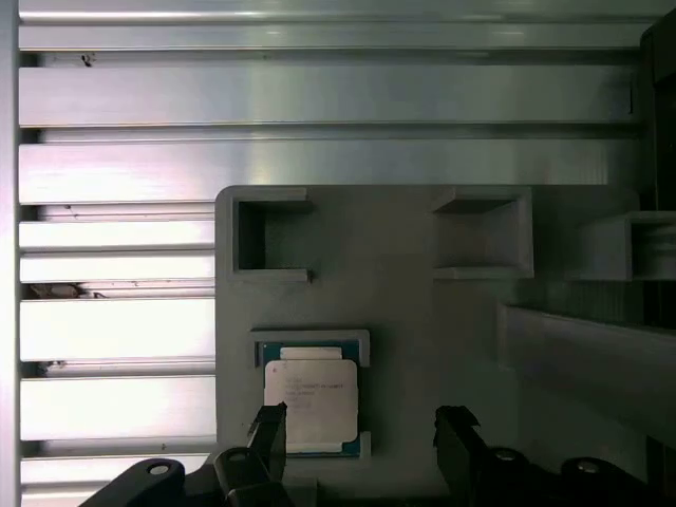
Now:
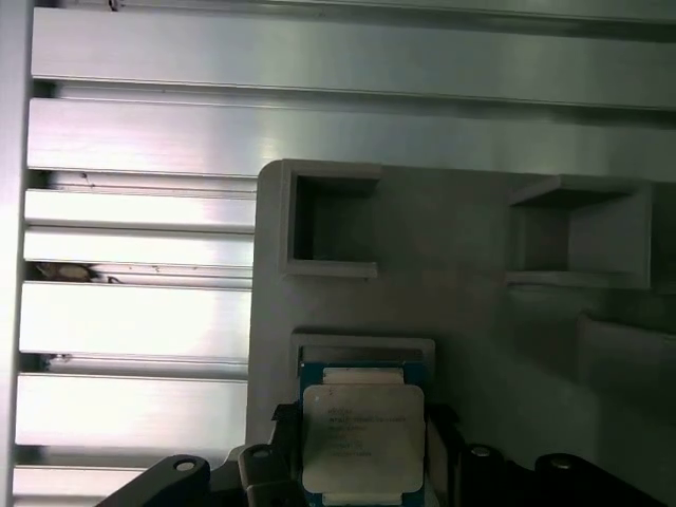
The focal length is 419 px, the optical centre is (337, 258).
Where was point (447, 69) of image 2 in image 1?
[373, 98]
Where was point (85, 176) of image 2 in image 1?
[69, 208]
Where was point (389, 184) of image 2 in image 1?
[327, 200]
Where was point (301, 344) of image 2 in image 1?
[257, 341]
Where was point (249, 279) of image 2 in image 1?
[213, 288]
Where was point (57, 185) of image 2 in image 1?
[46, 216]
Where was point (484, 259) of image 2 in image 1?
[412, 259]
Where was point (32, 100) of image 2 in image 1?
[21, 146]
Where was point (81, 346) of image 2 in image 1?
[73, 354]
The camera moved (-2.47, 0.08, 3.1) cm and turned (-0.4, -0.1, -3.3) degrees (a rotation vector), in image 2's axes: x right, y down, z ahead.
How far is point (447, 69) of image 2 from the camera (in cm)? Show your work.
Same point in image 1: (373, 98)
Lens distortion: small
With the camera's turn undone = (373, 98) rotated by (0.4, 0.1, 3.3) degrees = (383, 97)
Shift in x = 383 - 447 = -64 px
Pixels from centre = 383 - 337 = 46 px
Depth = (focal length * move right - pixels from centre * move ahead) / shift = (419 * (-2.47) - 46 * 3.1) / (-64) = (-1034.93 - 142.6) / (-64) = -1177.53 / (-64) = 18.4 cm
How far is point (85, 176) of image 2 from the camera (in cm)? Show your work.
Same point in image 1: (69, 208)
Lens distortion: small
With the camera's turn undone = (69, 208) rotated by (0.4, 0.1, 3.3) degrees = (73, 190)
Shift in y = 190 - 176 = 14 px
Pixels from centre = 190 - 258 = -68 px
Depth = (focal length * move down - pixels from centre * move ahead) / shift = (419 * 0.08 - (-68) * 3.1) / 14 = (33.52 - (-210.8)) / 14 = 244.32 / 14 = 17.5 cm
